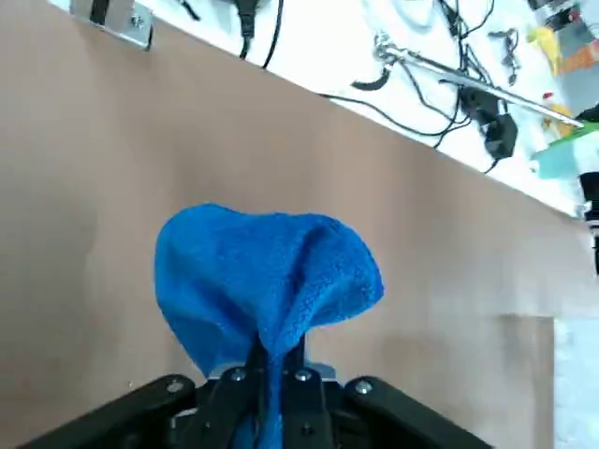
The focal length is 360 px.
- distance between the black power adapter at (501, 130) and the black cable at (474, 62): 0.160 metres.
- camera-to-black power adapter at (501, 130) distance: 0.800 metres.
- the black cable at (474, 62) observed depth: 0.783 metres.
